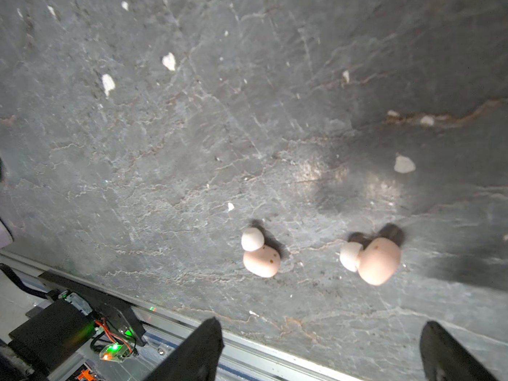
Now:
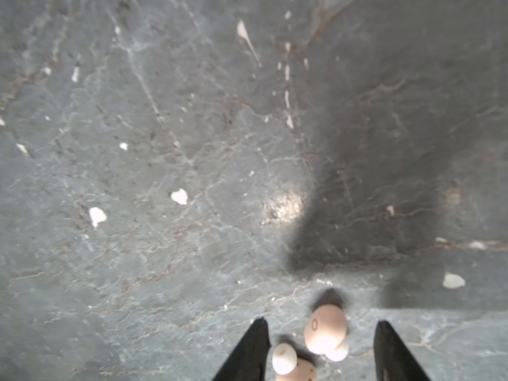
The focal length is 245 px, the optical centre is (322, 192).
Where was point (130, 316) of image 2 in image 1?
[135, 192]
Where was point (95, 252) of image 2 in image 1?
[108, 123]
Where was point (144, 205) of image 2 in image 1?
[142, 72]
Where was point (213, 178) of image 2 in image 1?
[195, 40]
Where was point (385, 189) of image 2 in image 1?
[341, 51]
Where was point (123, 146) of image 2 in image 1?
[124, 5]
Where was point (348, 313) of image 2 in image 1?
[309, 199]
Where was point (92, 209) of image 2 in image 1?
[104, 76]
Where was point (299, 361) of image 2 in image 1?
[265, 246]
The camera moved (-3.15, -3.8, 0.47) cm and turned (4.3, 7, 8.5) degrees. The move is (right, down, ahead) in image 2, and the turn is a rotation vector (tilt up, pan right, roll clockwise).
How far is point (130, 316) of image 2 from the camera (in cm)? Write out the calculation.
Match in image 1: (135, 192)
Lens distortion: small, but non-square pixels can throw off triangulation
Estimated depth: about 15.0 cm
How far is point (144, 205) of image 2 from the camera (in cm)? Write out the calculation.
Match in image 1: (142, 72)
Lens distortion: small, but non-square pixels can throw off triangulation
Estimated depth: about 10.8 cm
